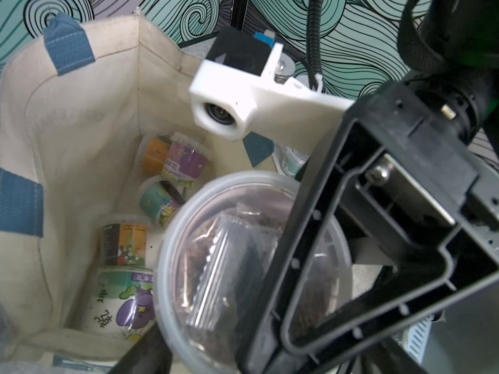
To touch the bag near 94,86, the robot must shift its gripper 18.5 cm to the left, 7.6 cm up and 20.8 cm forward.
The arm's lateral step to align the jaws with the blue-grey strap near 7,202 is 16.4 cm to the left.
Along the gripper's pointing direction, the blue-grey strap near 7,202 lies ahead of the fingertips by 6.4 cm.
